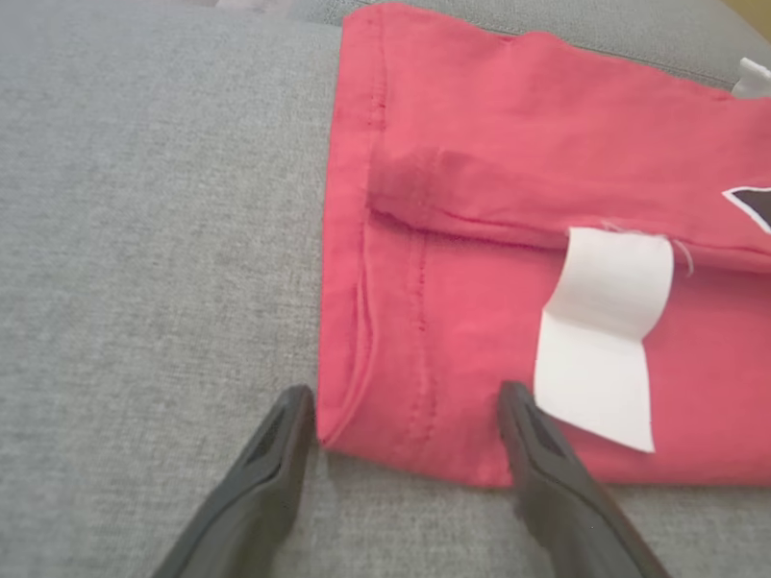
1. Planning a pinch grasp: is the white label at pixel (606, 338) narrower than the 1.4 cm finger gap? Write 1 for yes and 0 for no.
0
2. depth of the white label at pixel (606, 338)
~11.4 cm.
